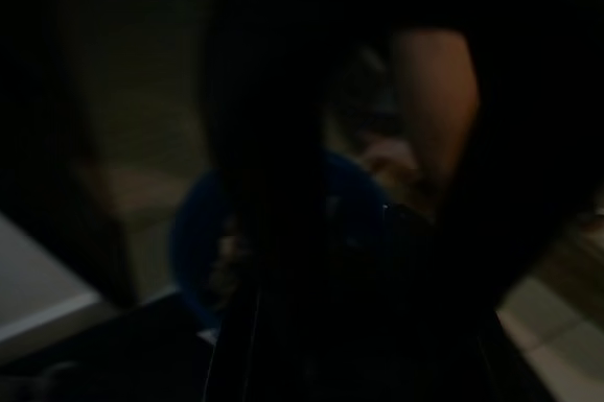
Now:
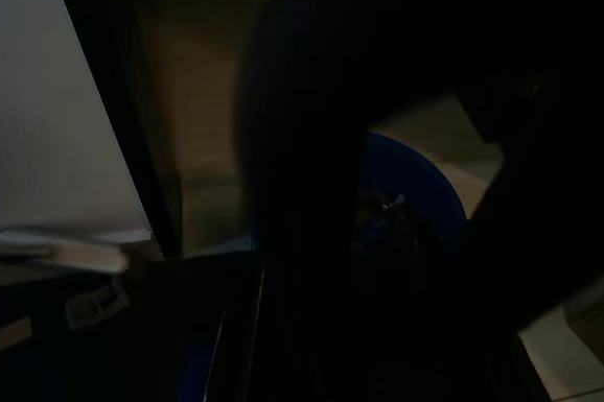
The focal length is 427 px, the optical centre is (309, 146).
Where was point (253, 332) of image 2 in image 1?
on the gripper
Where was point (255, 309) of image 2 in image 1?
on the gripper
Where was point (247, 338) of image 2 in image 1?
on the gripper
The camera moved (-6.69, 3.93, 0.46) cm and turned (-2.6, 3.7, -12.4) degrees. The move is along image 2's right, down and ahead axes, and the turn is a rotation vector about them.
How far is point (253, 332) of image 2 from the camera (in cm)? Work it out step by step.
Same point in image 1: it moves with the camera, so can't triangulate
Depth by eye ≈ 6.7 cm
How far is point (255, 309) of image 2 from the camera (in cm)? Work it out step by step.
Same point in image 1: it moves with the camera, so can't triangulate
Depth by eye ≈ 7.0 cm
